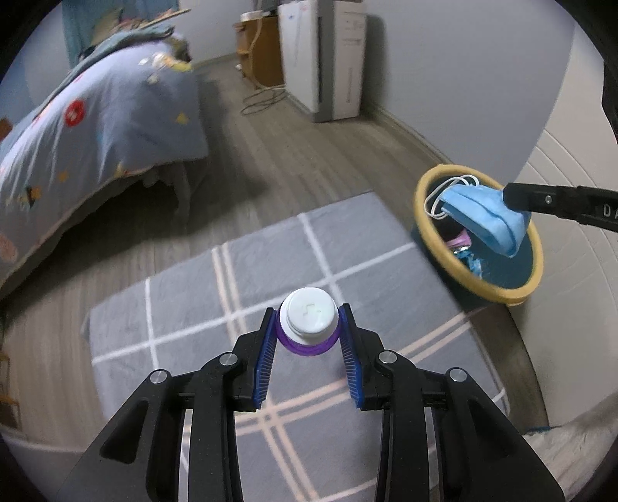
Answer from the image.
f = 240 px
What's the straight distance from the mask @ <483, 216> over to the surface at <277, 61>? 1517 millimeters.
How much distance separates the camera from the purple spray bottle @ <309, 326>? 92 millimeters.
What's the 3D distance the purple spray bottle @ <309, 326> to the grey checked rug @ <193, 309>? 233 millimeters.
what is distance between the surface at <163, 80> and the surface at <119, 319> 523 millimeters.
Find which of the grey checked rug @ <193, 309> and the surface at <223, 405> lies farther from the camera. The grey checked rug @ <193, 309>.
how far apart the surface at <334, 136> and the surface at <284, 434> 942 millimeters.
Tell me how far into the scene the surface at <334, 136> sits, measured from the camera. 857 millimeters.
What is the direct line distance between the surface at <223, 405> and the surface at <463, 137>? 834 millimeters.
